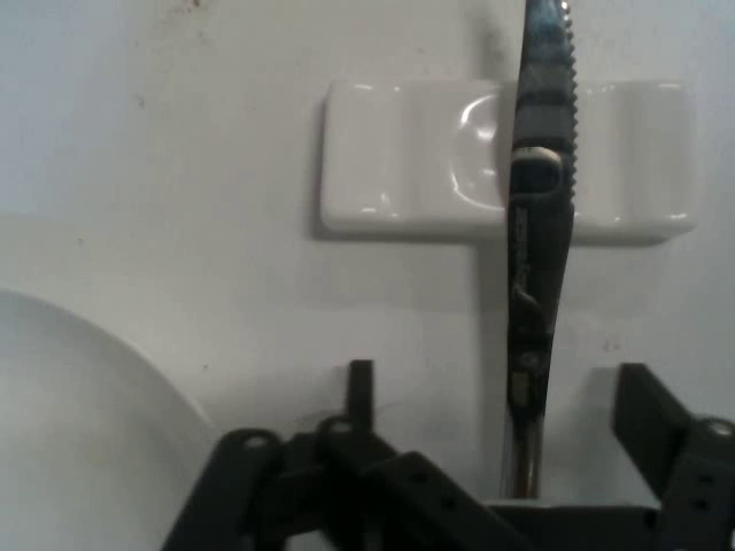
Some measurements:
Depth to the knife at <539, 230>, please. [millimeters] 180
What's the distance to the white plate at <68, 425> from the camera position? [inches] 7.8
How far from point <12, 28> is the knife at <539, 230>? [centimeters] 16.3
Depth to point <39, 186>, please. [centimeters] 20.4
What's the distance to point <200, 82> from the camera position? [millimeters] 202
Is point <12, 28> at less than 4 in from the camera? No.
